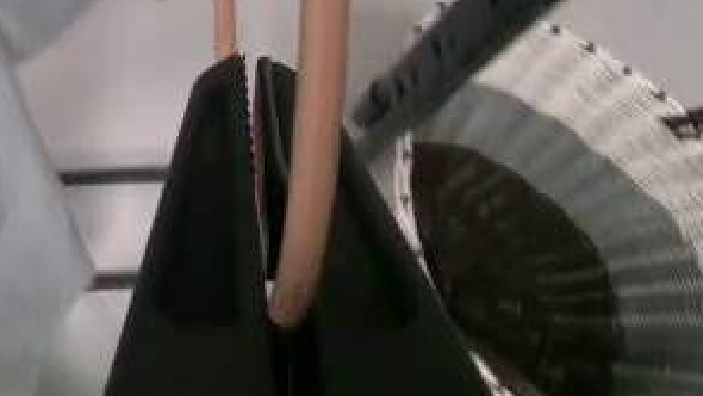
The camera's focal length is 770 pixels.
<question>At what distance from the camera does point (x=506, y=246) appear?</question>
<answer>roughly 111.5 centimetres</answer>
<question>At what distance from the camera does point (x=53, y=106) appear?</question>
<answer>roughly 104.3 centimetres</answer>
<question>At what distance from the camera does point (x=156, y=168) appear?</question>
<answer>roughly 106.4 centimetres</answer>
